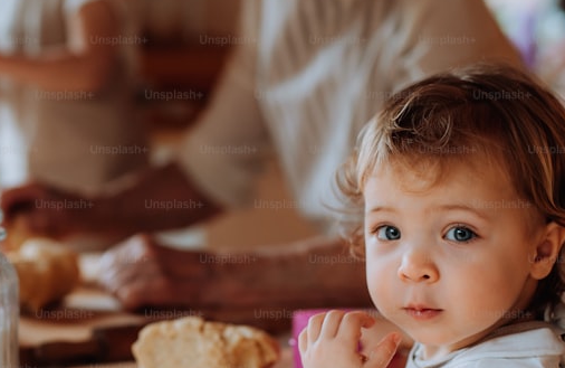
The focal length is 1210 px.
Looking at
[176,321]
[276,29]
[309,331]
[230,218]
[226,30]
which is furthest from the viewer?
[226,30]

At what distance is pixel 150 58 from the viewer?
313cm

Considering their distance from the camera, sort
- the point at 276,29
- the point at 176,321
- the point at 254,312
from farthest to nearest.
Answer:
the point at 276,29 > the point at 254,312 > the point at 176,321

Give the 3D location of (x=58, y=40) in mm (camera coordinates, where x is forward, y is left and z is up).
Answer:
(2178, 407, 260)

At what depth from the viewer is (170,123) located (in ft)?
9.64

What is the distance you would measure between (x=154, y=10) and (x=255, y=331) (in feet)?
7.64

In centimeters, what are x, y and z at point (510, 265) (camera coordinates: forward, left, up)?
(84, -16, -6)

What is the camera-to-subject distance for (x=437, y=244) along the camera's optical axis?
838 millimetres

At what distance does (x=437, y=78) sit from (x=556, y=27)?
318 centimetres

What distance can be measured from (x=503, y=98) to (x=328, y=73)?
2.56 feet

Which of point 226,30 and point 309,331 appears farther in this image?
point 226,30

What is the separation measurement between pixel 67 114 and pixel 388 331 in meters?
1.26

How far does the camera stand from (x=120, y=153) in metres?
2.22

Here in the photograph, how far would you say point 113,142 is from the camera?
2206 mm

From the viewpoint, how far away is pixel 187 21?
131 inches

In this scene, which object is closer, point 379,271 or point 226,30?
point 379,271

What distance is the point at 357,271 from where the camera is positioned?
133 cm

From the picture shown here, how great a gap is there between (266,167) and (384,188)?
1120 mm

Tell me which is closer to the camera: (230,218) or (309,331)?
(309,331)

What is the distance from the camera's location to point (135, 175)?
2.06 m

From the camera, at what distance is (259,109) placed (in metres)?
1.86

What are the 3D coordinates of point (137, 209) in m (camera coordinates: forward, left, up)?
(1.81, 0.22, -0.04)

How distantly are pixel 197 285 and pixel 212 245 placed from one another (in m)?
1.18
